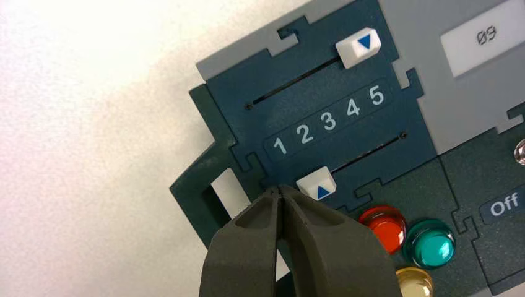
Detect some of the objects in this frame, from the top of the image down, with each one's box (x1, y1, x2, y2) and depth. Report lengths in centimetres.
dark control panel board: [171, 0, 525, 297]; 15.1 cm
silver toggle switch: [514, 139, 525, 165]; 15.7 cm
red button: [358, 206, 406, 254]; 15.5 cm
green button: [403, 220, 455, 269]; 15.9 cm

